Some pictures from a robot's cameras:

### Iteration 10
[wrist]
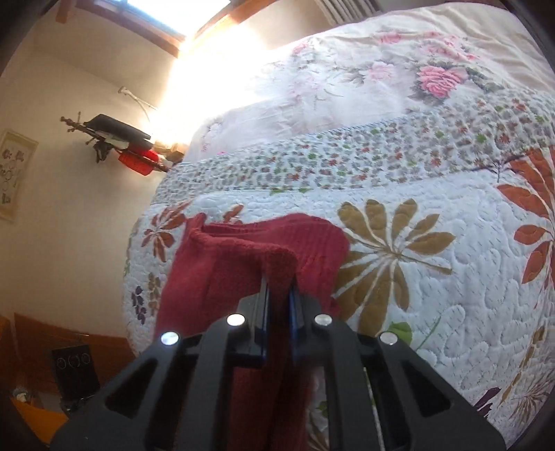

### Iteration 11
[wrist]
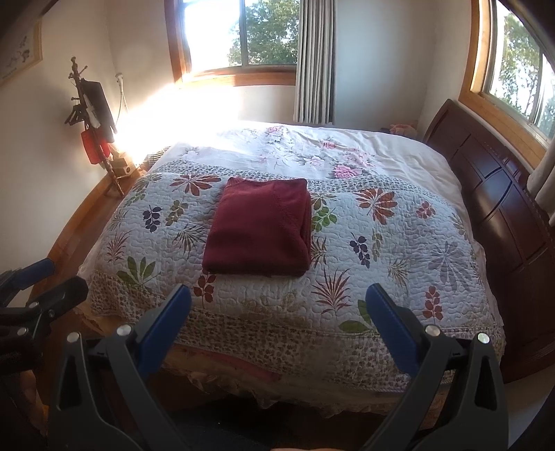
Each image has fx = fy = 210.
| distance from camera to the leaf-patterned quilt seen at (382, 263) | 21.3 in |
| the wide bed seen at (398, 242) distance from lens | 22.5 in |
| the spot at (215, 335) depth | 18.5 in |
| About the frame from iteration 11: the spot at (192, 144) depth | 53.3 in |
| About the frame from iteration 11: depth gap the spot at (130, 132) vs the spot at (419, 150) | 43.4 in |
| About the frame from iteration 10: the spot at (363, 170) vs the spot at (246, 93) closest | the spot at (363, 170) |
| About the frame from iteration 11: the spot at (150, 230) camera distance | 21.0 in |
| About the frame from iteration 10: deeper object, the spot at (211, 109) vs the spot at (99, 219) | the spot at (99, 219) |
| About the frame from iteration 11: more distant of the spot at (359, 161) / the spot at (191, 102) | the spot at (191, 102) |
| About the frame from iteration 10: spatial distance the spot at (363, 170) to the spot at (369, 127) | 4.6 in |
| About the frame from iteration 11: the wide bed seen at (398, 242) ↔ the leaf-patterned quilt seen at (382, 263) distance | 3.8 in |
